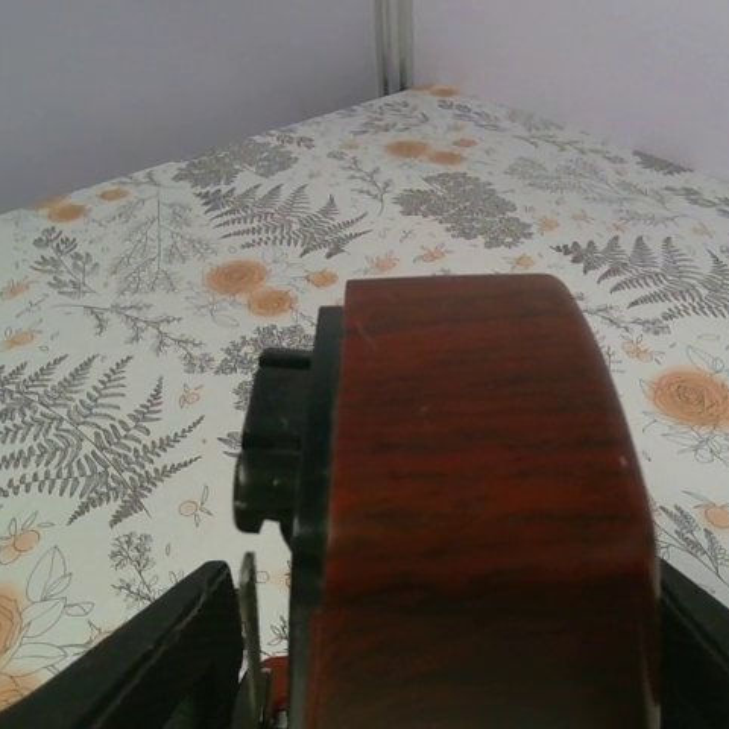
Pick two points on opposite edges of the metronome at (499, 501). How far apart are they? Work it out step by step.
Actual span ≈ 5.0 cm
Edge pixels: (234, 501), (647, 501)
Span in pixels = 647 - 234 = 413 px
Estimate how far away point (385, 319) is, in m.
0.09
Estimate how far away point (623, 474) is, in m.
0.07
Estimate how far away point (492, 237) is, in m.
0.47
